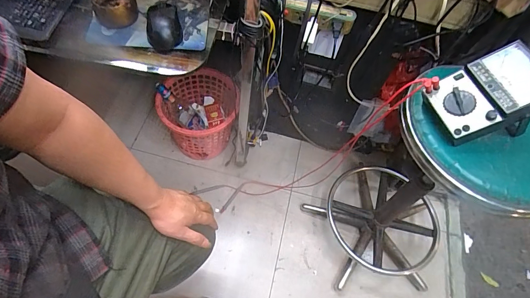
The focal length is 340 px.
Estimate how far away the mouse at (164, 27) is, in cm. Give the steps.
Endpoints: (163, 1), (163, 52)
Physical size ≈ 9.5 cm
Size in the image = 52 - 1 = 51 px
Depth = focal length · physical size / size in the image = 340 · 9.5 / 51 = 63.3 cm
